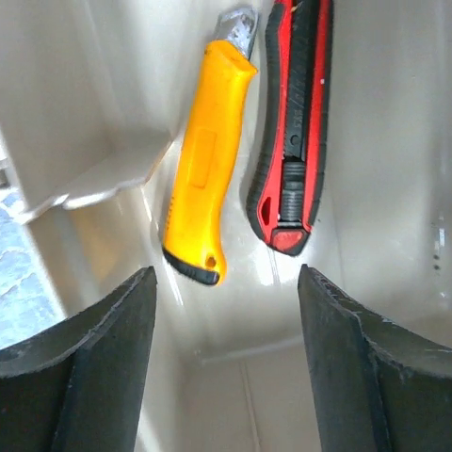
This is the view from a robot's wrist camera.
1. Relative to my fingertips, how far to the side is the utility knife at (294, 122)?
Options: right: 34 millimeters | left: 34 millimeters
right: 34 millimeters
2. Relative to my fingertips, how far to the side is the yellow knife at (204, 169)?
Left: 13 millimeters
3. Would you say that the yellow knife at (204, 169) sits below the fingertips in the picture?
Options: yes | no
no
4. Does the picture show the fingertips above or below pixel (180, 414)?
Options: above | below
above
